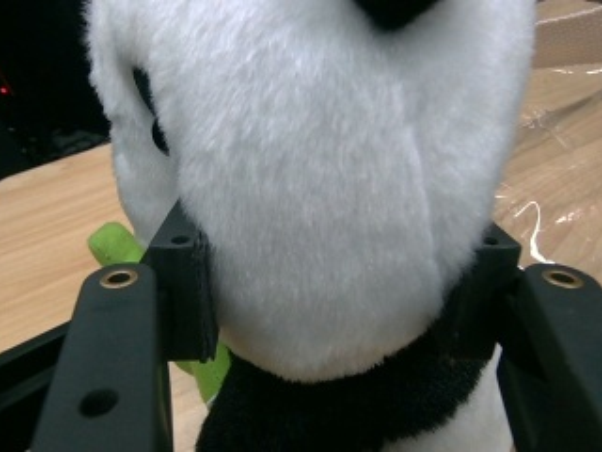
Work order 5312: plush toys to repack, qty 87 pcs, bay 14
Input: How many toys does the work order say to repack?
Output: The work order says 87 pcs.
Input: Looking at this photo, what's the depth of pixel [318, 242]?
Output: 76 millimetres
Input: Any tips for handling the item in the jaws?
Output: It's soft and squashy, so grip it gently but firmly enough that the fabric doesn't slip.
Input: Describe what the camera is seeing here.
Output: A black and white plush toy is held between two black gripper fingers above a wooden surface, with something green behind it and clear plastic to the right.
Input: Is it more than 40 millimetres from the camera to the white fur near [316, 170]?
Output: yes
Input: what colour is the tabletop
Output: Light wood brown
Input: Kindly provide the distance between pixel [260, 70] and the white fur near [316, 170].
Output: 20 millimetres
